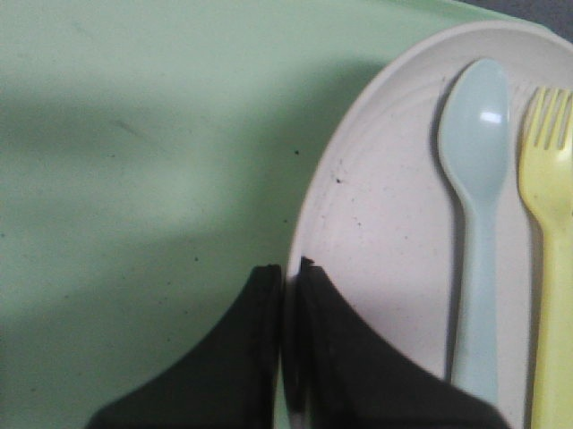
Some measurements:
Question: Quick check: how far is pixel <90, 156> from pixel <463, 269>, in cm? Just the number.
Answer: 15.3

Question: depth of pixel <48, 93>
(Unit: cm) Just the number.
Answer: 15.4

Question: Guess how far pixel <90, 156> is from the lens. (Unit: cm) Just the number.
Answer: 15.6

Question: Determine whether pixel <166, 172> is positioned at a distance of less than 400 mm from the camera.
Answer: Yes

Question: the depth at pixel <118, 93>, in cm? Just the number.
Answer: 16.6

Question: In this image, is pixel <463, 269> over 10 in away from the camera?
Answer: No

